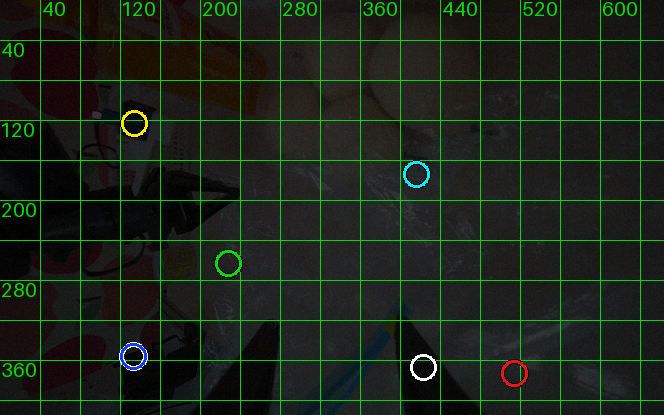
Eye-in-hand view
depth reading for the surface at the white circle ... 71 mm
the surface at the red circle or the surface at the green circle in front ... The surface at the red circle
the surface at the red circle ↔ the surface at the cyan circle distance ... 165 mm
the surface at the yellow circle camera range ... 223 mm
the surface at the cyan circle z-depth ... 220 mm
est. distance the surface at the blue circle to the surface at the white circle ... 567 mm
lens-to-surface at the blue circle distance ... 420 mm
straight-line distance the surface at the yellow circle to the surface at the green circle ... 282 mm
